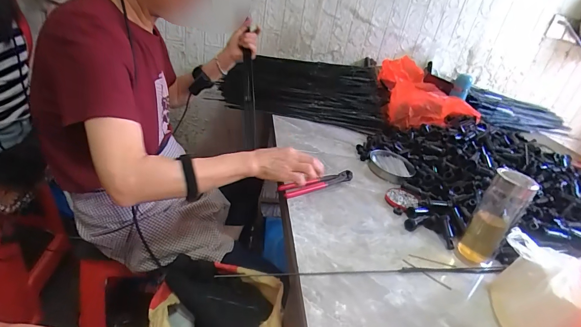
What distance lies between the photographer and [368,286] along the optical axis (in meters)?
0.511

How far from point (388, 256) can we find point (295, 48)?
1.110 metres

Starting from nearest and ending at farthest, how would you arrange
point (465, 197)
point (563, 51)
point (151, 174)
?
1. point (151, 174)
2. point (465, 197)
3. point (563, 51)

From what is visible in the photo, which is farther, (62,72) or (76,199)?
(76,199)

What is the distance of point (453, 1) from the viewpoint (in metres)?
1.443

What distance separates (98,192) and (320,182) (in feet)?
1.596

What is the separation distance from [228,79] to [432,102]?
0.686m

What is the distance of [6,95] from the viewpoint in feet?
2.991

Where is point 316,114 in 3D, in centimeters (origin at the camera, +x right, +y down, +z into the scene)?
(8.9, -16.8, 113.8)

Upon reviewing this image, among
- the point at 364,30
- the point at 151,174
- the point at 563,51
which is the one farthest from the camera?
the point at 563,51

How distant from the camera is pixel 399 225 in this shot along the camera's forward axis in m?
0.678

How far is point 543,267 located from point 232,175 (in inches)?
19.83

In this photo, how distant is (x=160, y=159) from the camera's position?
577mm

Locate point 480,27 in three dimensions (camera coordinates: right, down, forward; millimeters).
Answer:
(867, -620, 1509)

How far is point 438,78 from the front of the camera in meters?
1.468

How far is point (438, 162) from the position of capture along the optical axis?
86.4 cm

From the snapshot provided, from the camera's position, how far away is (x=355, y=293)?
0.495 m

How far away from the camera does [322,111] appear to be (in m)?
1.150

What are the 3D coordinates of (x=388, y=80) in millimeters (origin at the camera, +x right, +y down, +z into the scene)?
(403, -340, 1357)

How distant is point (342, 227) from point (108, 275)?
65.1 centimetres

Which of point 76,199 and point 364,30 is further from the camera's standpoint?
point 364,30

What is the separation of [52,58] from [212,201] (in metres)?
0.459

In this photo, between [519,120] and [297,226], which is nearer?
[297,226]
